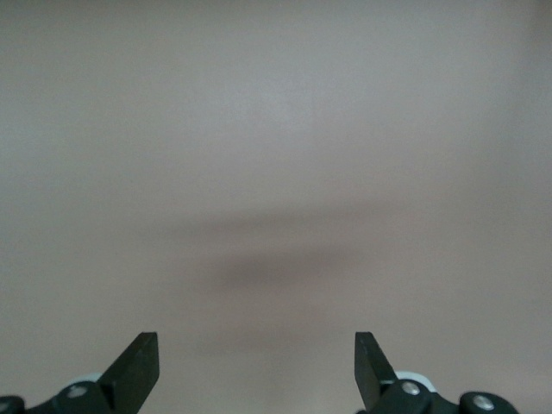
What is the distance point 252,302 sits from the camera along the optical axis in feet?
2.028

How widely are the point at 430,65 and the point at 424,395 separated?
57.4cm

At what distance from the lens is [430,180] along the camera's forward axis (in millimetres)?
582

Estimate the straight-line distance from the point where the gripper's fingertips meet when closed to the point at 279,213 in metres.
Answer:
0.428

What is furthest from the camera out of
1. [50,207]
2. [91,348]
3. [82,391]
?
[91,348]

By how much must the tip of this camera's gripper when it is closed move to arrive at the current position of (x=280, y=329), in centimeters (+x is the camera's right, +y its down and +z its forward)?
(1.4, 16.2, 46.5)

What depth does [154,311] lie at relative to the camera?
2.028ft

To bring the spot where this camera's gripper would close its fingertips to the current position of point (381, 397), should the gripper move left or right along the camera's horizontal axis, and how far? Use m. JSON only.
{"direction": "right", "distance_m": 0.043}

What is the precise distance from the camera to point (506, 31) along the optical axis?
0.540m

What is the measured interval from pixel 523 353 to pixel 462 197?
34.1cm

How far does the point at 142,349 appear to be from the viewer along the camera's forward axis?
0.440ft

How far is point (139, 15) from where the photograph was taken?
526 millimetres

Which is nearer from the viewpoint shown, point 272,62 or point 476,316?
point 272,62

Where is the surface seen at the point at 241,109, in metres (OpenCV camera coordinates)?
(-0.061, -0.169, 0.555)

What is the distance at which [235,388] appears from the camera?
0.650 metres

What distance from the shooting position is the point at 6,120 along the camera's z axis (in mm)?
552

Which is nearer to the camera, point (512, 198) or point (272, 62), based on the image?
point (272, 62)

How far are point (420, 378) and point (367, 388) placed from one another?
2.022 ft

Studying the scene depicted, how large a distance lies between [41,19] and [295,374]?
75.2 centimetres

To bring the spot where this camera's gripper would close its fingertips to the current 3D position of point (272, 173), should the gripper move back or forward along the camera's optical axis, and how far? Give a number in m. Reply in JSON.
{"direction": "forward", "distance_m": 0.411}

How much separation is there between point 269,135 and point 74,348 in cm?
54.0

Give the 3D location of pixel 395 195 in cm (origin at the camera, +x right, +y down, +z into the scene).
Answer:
(20.5, -2.7, 58.6)

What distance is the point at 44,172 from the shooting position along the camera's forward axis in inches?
22.38

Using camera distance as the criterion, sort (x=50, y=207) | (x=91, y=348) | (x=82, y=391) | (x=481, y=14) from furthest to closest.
(x=91, y=348)
(x=50, y=207)
(x=481, y=14)
(x=82, y=391)

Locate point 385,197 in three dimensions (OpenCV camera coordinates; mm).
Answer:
(188, -23, 587)

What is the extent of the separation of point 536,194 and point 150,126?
0.683m

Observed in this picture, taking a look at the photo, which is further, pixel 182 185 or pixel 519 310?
pixel 519 310
